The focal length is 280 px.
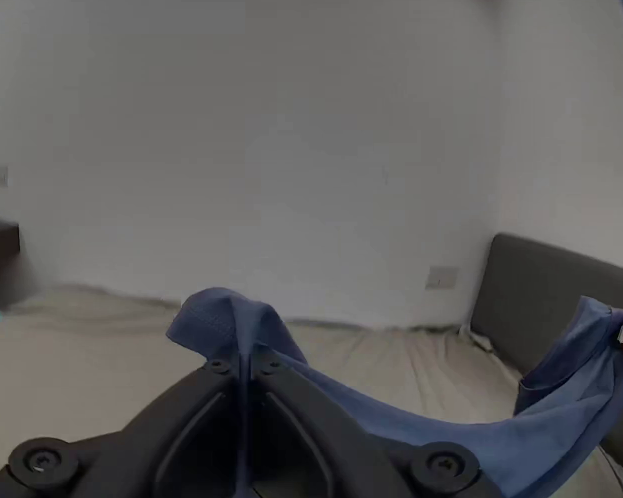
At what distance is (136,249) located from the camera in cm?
98.7

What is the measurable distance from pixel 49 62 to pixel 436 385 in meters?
2.040

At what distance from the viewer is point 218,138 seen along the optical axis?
95.4 cm

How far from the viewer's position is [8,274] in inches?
34.14

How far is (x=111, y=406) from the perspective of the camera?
0.482 meters

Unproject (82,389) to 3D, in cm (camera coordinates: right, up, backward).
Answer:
(-53.2, -36.9, -48.5)

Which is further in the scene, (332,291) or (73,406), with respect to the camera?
(332,291)

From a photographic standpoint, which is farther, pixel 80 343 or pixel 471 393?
pixel 471 393

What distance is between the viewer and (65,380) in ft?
1.590

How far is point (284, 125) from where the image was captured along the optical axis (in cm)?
98.9

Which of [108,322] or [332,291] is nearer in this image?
[108,322]

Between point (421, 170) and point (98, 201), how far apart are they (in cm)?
134.7

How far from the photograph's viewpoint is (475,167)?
1179 millimetres

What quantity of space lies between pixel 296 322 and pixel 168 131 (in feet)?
3.013

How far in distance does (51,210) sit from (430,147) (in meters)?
1.678

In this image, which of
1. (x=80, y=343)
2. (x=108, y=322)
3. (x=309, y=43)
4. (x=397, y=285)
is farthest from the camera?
(x=397, y=285)

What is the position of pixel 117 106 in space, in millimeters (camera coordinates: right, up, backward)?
(-741, 567, -837)

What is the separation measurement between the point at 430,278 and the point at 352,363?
1.857ft

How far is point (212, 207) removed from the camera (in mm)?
1008

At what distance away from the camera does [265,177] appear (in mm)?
1020

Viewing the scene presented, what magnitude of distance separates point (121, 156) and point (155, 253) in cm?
42.0

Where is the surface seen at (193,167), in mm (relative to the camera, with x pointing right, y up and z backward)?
(-429, 303, -960)

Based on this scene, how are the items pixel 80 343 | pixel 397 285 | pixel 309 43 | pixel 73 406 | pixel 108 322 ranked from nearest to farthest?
pixel 73 406
pixel 80 343
pixel 108 322
pixel 309 43
pixel 397 285
